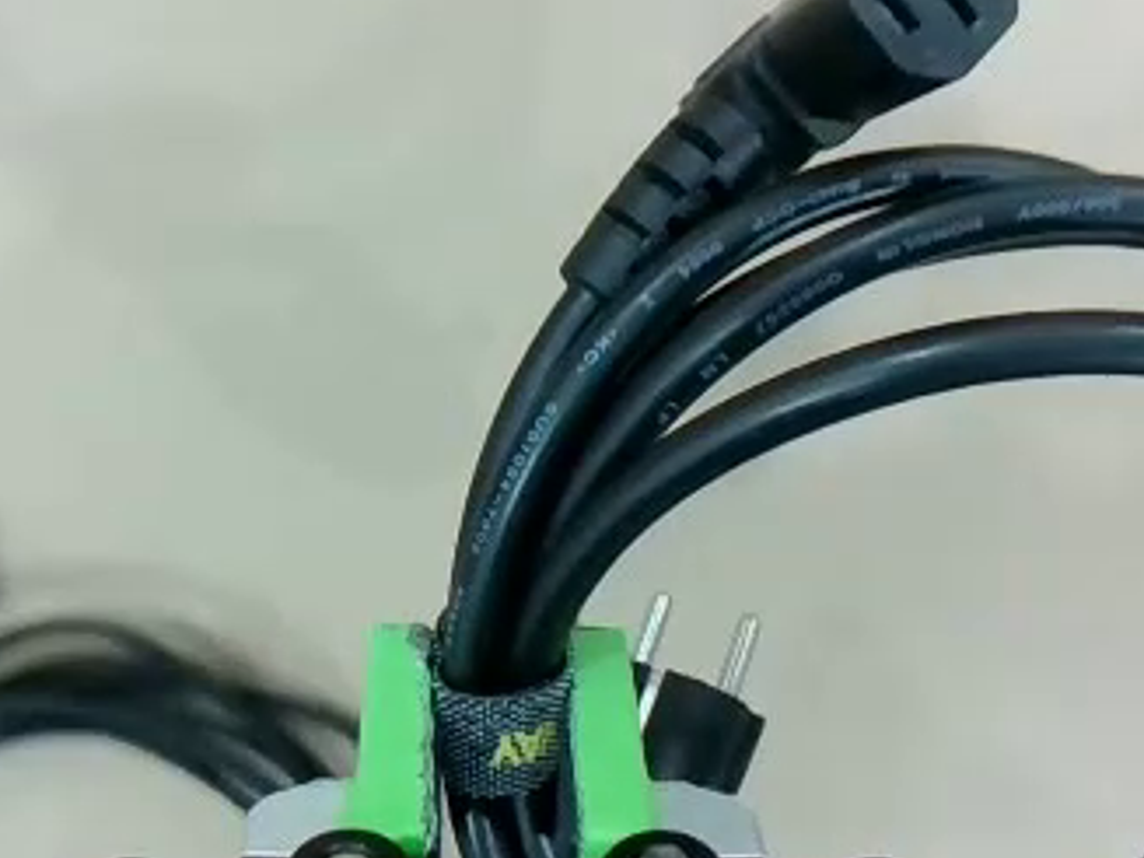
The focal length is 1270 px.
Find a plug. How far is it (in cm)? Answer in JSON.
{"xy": [907, 8], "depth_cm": 11.0}
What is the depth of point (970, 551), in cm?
30.5
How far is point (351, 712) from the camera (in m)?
0.303
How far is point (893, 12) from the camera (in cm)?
11.1
